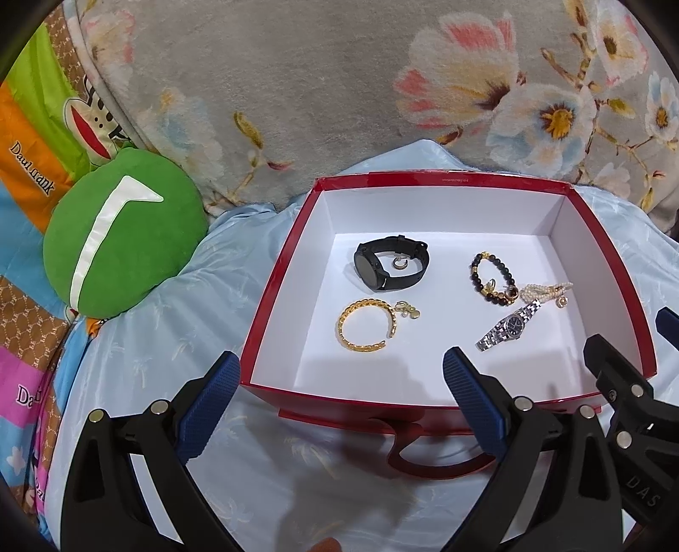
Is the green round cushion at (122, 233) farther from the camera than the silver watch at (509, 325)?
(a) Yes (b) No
(a)
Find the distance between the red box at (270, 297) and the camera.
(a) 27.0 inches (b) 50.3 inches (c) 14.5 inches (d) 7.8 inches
(d)
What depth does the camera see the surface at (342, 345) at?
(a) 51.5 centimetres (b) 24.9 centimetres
(b)
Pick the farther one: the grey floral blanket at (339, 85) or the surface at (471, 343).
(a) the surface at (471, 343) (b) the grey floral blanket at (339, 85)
(b)
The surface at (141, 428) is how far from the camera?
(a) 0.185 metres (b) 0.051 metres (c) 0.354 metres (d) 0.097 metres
(b)
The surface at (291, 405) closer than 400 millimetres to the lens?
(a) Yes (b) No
(a)
